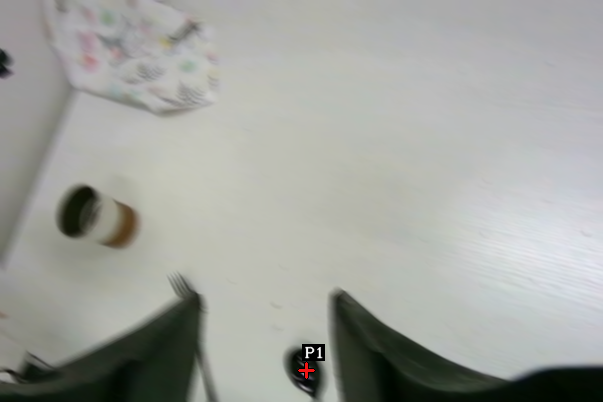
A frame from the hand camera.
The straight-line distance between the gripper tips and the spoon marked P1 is 0.305 m.
